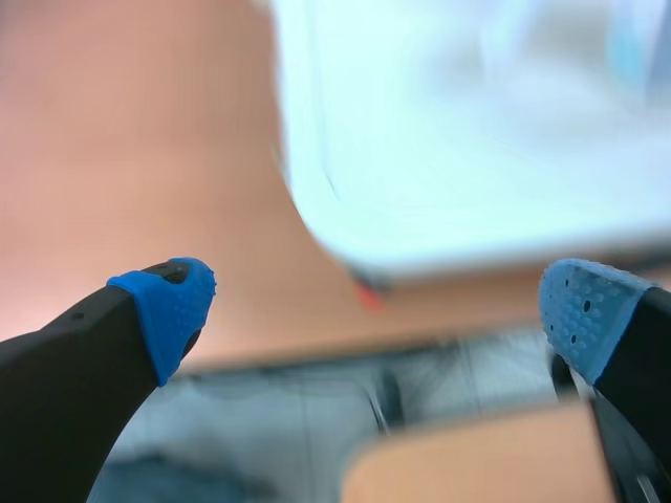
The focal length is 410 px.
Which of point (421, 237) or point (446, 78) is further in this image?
point (446, 78)

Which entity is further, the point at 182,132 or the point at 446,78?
the point at 182,132

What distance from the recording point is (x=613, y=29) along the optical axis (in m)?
0.232

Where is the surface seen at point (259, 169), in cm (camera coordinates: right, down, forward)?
(-7.5, -8.6, 39.2)

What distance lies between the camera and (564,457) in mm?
366

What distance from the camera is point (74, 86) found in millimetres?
434

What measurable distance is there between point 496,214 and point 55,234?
411 millimetres

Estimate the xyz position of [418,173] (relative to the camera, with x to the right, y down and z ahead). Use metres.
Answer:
(0.043, -0.047, 0.223)

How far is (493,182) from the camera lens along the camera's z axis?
0.715 feet

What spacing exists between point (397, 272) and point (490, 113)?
10.4 centimetres

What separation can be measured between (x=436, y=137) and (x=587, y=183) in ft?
0.268

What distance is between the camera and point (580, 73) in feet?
0.747

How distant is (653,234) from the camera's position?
0.202 metres

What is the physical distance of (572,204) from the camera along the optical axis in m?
0.210

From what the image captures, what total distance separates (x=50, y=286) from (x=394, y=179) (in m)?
0.360

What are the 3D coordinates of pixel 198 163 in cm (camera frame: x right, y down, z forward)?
(-13.6, -9.4, 40.1)

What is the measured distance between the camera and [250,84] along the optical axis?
1.342 ft

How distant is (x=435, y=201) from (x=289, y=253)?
0.605 ft

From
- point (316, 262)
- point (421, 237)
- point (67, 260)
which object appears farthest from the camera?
point (67, 260)

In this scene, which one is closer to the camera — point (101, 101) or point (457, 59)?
point (457, 59)

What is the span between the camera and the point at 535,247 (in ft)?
0.682

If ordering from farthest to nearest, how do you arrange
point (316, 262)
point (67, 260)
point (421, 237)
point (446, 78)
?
1. point (67, 260)
2. point (316, 262)
3. point (446, 78)
4. point (421, 237)

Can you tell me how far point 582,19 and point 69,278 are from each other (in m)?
0.459
